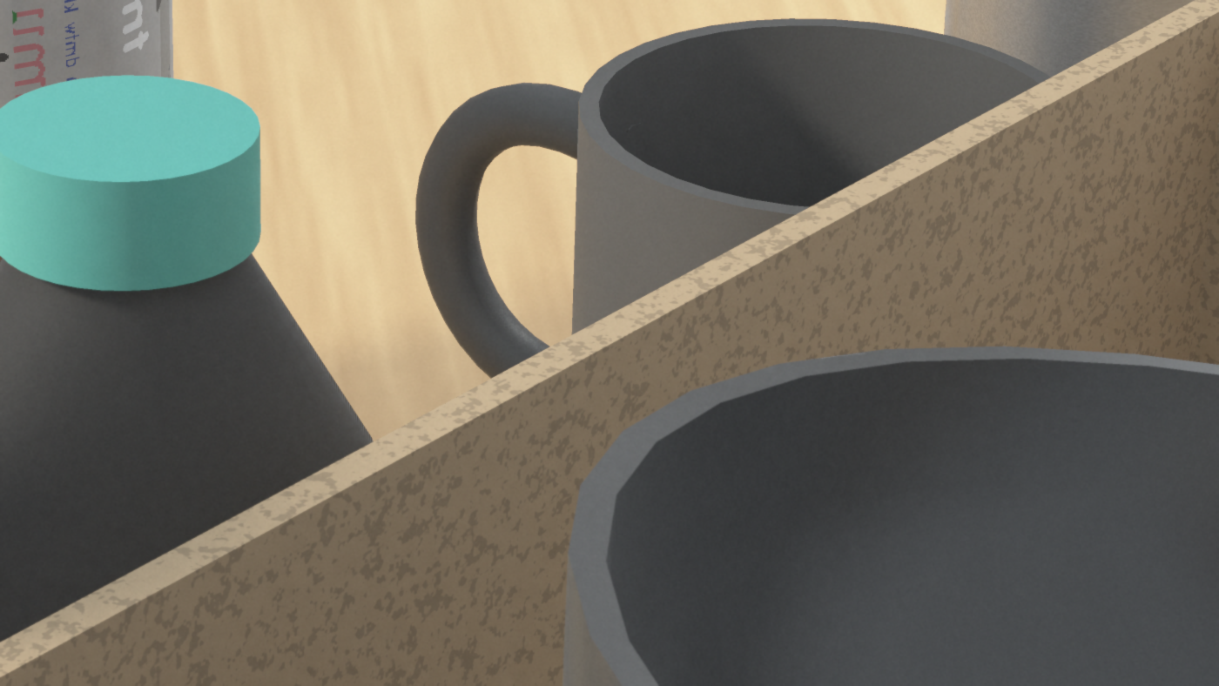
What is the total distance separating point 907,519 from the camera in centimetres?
38.7

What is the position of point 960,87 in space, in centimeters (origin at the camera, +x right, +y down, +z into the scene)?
(5.5, -4.0, 64.8)

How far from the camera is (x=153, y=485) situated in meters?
0.454

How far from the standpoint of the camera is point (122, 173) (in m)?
0.448

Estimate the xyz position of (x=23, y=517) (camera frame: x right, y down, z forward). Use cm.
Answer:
(-6.4, 1.9, 45.4)

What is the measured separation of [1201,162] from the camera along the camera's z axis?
0.558 m

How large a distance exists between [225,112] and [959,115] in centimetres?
21.1

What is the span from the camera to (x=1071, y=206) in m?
0.532

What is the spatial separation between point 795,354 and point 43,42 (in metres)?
0.148

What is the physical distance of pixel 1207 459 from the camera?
0.404 meters

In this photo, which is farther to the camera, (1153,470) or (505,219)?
(505,219)

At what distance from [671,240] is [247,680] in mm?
191

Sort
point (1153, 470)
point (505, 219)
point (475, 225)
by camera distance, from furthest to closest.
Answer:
point (505, 219) > point (475, 225) > point (1153, 470)

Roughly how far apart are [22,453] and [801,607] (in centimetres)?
11.5

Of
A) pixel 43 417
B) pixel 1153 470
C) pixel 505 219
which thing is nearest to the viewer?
pixel 1153 470

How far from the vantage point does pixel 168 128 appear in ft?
1.507

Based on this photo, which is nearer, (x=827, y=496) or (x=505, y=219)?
(x=827, y=496)

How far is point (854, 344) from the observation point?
1.631 feet

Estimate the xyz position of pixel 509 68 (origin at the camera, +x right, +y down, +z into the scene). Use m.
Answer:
(-0.020, -0.056, 0.838)

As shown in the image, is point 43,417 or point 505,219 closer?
point 43,417

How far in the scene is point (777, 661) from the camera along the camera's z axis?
0.371m

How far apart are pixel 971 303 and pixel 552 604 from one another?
0.278 ft

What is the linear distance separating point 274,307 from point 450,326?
0.667 ft
